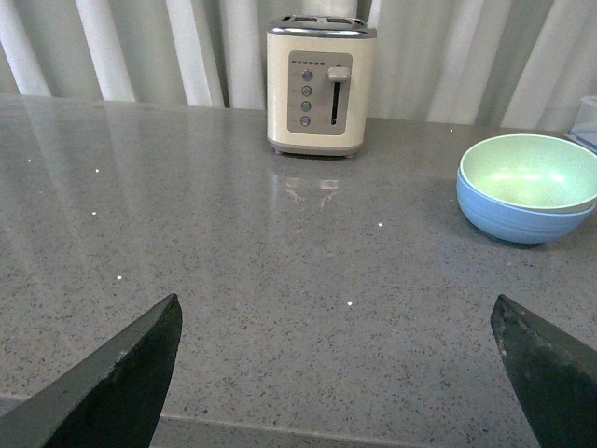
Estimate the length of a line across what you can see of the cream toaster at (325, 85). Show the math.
Real size: about 14.8 cm
Opposite edges: (267, 83), (369, 87)
Apparent size = sqrt((369 - 267)^2 + (87 - 83)^2) = 102 px
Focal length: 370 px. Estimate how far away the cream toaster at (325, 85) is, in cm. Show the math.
Distance from the camera = focal length * real size / apparent size = 370 * 14.8 / 102 = 53.7 cm
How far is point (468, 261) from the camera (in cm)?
37.4
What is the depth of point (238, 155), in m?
0.605
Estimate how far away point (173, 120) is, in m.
0.748
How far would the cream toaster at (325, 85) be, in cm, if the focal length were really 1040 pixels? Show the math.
Distance from the camera = focal length * real size / apparent size = 1040 * 14.8 / 102 = 150.9 cm
